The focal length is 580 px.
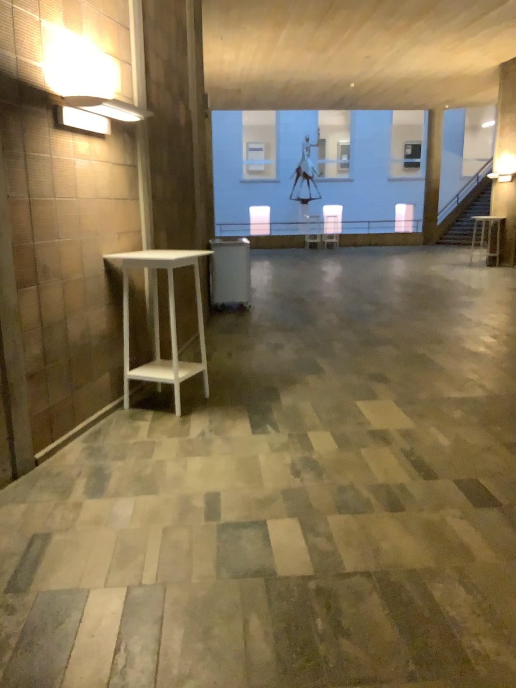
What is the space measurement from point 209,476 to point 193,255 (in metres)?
1.76

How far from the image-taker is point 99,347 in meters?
4.16

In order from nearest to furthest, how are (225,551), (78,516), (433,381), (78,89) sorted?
(225,551) < (78,516) < (78,89) < (433,381)

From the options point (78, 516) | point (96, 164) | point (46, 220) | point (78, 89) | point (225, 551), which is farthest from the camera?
point (96, 164)

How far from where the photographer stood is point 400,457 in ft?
11.5

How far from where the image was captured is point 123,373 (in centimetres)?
440

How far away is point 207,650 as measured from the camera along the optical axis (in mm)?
2018

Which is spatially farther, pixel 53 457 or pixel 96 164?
pixel 96 164

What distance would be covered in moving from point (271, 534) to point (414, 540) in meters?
0.65

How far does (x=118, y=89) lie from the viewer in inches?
168

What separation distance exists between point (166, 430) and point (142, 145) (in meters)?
2.30

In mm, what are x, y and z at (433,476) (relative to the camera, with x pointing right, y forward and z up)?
(989, 3258, -783)

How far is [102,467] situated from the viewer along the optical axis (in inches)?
134

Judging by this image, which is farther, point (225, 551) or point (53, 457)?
point (53, 457)

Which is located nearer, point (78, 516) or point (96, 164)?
point (78, 516)

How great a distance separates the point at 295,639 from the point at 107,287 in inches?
114

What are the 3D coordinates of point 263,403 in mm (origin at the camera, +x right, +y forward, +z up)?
(50, 4477, -516)

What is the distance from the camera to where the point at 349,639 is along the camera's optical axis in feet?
6.74

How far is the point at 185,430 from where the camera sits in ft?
13.1

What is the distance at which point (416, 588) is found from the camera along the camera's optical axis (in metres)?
2.32

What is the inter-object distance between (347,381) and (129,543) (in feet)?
8.90

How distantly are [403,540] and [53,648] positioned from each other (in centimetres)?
152

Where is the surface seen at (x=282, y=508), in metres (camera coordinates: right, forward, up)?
(0.13, 2.94, -0.87)
